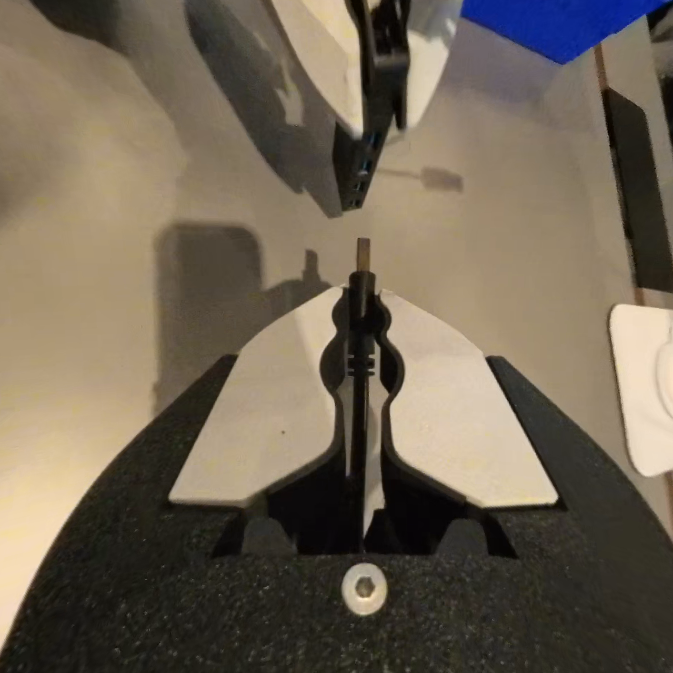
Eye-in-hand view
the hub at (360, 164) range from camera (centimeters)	14.0
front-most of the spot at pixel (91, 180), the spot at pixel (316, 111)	spot at pixel (91, 180)
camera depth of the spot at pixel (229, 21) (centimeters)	22.2
